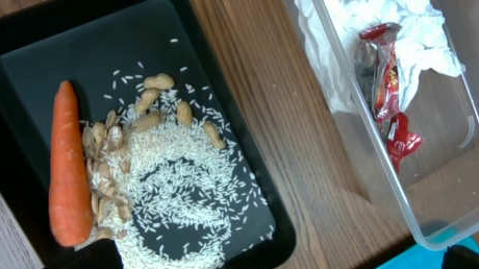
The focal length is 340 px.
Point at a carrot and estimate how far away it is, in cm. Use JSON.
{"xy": [71, 217], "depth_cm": 26.9}
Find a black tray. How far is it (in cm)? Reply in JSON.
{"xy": [6, 136], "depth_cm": 27.6}
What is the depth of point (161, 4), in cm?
30.1
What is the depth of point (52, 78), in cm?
28.5
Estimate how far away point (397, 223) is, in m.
0.373
